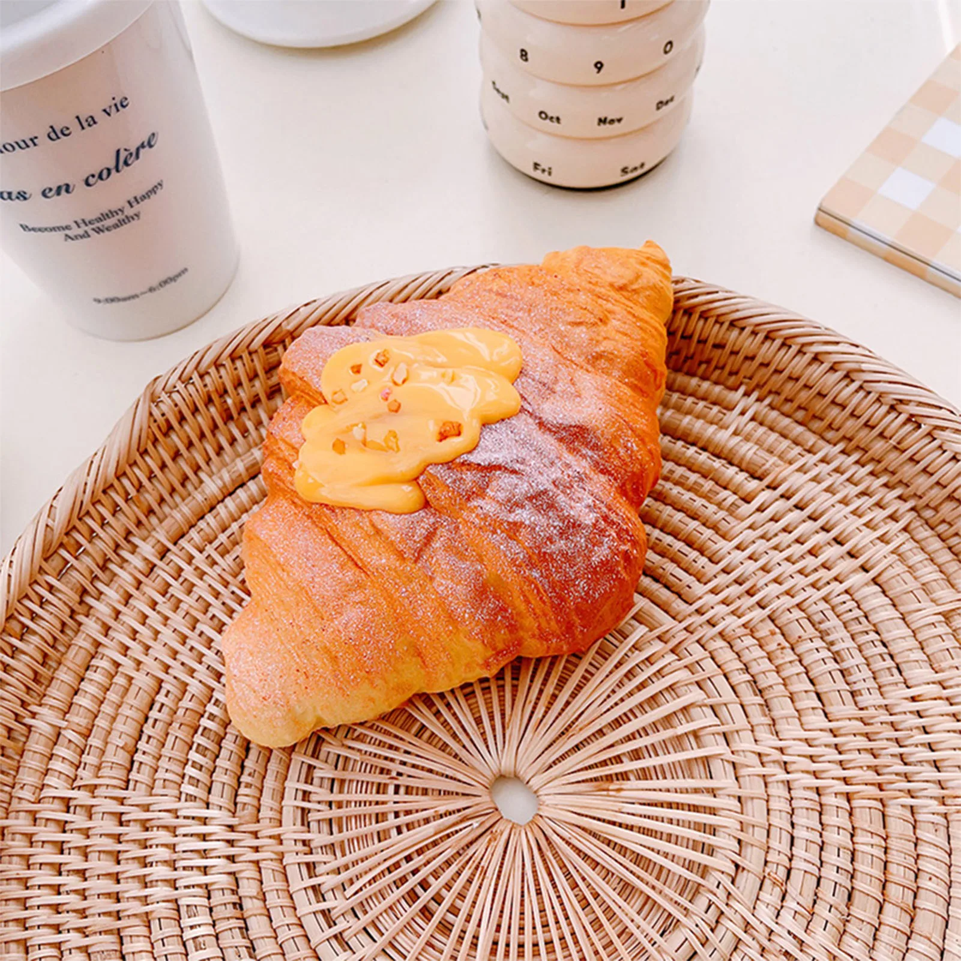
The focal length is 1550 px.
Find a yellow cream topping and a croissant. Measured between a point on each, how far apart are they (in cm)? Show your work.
Yellow cream topping: pixel (402, 415), depth ≈ 37.8 cm
Croissant: pixel (476, 518), depth ≈ 37.1 cm
Offset in the image plane ≈ 3.1 cm
Depth offset = 37.8 - 37.1 = 0.7 cm
Distance = sqrt(offset in the image plane^2 + depth offset^2) = sqrt(3.1^2 + 0.7^2) = 3.2 cm
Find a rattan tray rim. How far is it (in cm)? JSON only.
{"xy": [410, 284], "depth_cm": 42.9}
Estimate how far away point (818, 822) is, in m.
0.383
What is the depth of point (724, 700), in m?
0.399
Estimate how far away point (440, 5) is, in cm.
54.6
